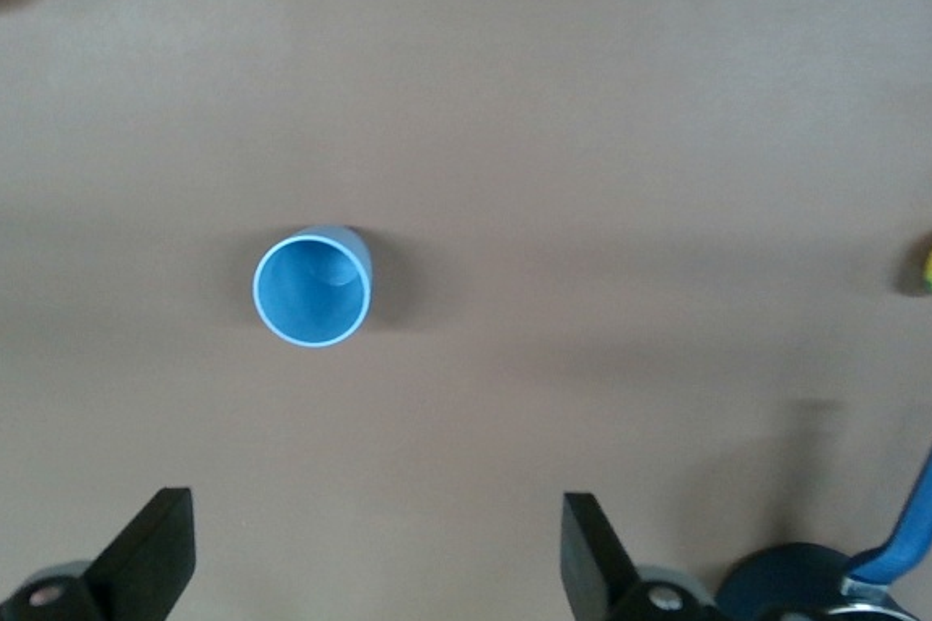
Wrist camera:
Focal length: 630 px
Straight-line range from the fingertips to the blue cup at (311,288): 357mm.
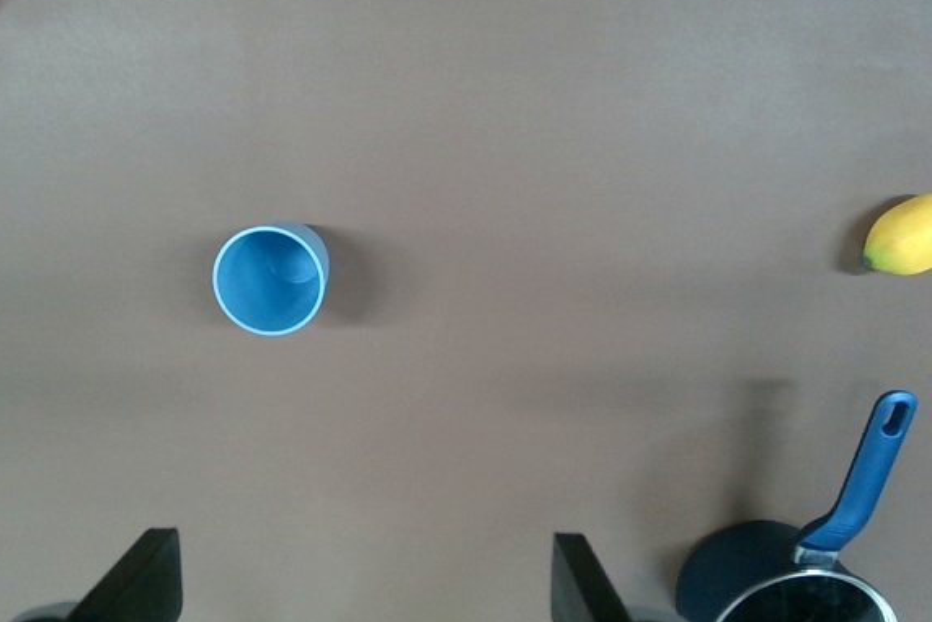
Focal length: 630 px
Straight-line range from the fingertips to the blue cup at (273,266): 406mm.
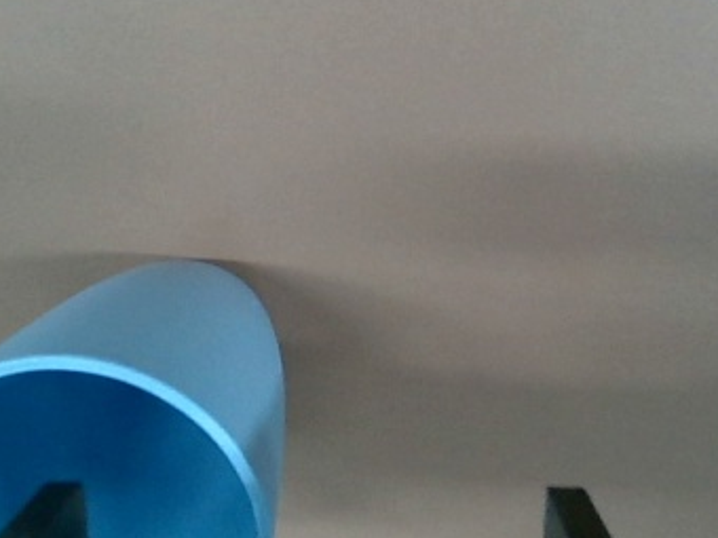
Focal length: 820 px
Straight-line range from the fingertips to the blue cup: 100mm.
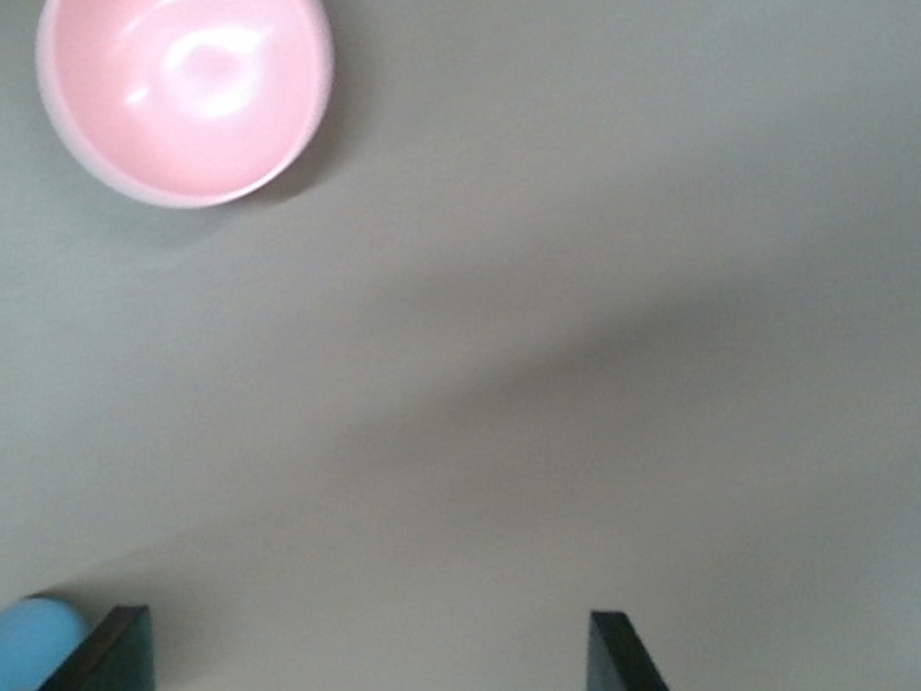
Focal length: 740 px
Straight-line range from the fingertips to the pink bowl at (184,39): 351mm.
